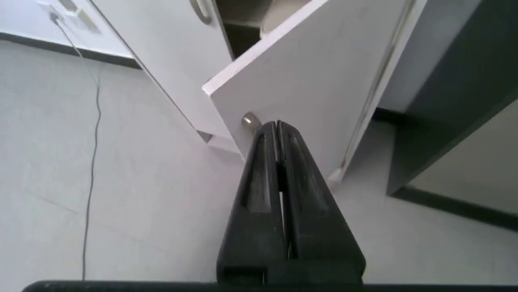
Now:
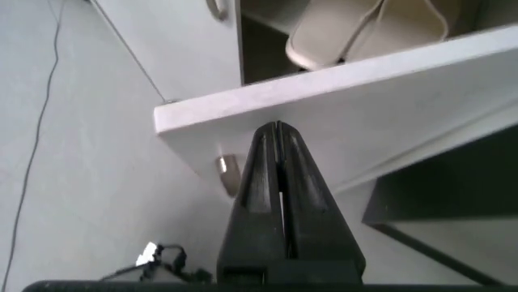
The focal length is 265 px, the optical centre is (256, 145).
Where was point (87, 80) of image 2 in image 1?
[124, 124]
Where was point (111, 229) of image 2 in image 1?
[161, 243]
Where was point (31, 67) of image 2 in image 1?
[81, 124]
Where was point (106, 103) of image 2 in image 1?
[142, 139]
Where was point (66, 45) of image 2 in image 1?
[105, 100]
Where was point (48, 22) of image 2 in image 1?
[89, 87]
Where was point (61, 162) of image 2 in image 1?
[112, 194]
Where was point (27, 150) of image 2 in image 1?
[85, 190]
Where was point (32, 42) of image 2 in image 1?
[80, 105]
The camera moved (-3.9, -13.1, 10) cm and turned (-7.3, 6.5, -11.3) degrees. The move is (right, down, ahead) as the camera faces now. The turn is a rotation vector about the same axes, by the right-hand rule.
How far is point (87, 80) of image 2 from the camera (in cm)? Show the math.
Match in image 1: (124, 124)
Lens distortion: small
Without the rotation = (124, 124) rotated by (7.3, -6.5, 11.3) degrees = (91, 56)
Parallax in y = 56 - 80 = -24 px
Pixels from centre = 56 - 145 = -89 px
Depth = (focal length * move down - pixels from centre * move ahead) / parallax = (265 * (-13.1) - (-89) * 10) / (-24) = (-3471.5 - (-890)) / (-24) = -2581.5 / (-24) = 107.6 cm
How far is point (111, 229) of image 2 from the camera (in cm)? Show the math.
Match in image 1: (161, 243)
Lens distortion: small
Without the rotation = (161, 243) rotated by (7.3, -6.5, 11.3) degrees = (115, 187)
Parallax in y = 187 - 229 = -42 px
Pixels from centre = 187 - 145 = 42 px
Depth = (focal length * move down - pixels from centre * move ahead) / parallax = (265 * (-13.1) - 42 * 10) / (-42) = (-3471.5 - 420) / (-42) = -3891.5 / (-42) = 92.7 cm
